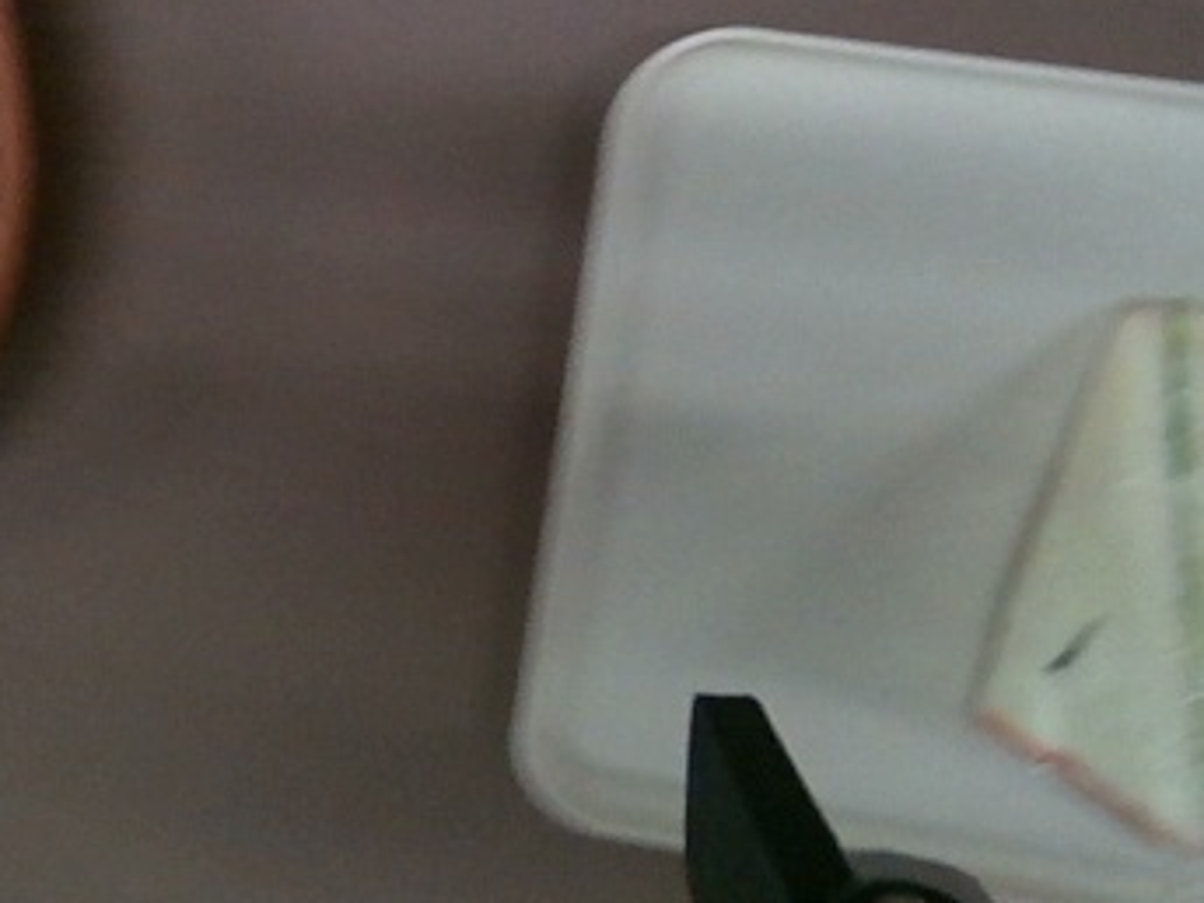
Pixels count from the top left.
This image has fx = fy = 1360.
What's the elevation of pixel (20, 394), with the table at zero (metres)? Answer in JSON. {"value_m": 0.000}
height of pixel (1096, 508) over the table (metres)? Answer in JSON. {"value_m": 0.019}
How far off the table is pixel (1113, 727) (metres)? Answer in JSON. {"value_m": 0.050}
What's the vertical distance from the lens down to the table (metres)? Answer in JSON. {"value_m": 0.394}
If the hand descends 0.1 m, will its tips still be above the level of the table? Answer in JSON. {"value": true}
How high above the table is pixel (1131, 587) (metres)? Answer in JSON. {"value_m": 0.039}
